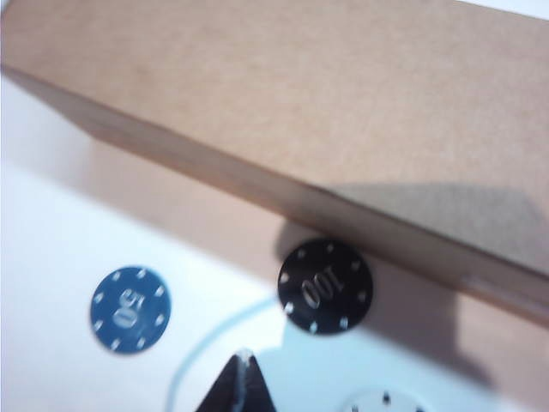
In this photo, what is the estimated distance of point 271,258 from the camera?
0.169 m

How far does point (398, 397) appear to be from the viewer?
0.145 meters

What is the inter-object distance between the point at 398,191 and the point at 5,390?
0.654 feet

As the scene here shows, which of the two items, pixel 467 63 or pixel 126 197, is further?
pixel 126 197

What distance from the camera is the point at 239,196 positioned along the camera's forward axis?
174 millimetres

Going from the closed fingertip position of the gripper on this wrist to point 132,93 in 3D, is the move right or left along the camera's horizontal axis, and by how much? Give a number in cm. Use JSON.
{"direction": "left", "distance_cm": 3.7}

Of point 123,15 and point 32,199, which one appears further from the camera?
point 32,199

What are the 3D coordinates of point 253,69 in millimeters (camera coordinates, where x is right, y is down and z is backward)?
(-8, -40, -115)

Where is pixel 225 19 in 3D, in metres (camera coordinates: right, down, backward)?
(-0.017, -0.057, -0.121)

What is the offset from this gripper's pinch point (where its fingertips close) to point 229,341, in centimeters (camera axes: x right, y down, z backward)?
(-1.2, 2.0, -6.9)

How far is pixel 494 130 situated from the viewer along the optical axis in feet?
0.317

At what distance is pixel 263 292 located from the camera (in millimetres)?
166

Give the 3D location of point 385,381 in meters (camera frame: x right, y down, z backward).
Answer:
(0.040, 0.067, -0.149)

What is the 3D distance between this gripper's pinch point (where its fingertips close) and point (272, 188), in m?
0.054

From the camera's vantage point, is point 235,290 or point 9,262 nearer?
point 235,290

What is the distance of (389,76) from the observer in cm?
10.6

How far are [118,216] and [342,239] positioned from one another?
0.355 ft

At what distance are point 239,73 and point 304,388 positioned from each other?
0.119 m

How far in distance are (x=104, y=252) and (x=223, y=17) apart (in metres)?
0.123

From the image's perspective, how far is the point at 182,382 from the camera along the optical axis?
165 mm

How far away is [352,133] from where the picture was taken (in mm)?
104

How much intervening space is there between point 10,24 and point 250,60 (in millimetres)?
94

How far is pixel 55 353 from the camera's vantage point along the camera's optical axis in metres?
0.180

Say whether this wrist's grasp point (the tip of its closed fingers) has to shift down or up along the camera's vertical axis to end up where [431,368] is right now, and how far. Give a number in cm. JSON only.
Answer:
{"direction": "down", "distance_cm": 2.4}

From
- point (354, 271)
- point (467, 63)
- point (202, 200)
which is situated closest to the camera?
point (467, 63)

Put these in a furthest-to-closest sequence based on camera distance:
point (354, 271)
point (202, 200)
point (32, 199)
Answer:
point (32, 199) > point (202, 200) > point (354, 271)

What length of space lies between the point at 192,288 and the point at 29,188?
0.107 meters
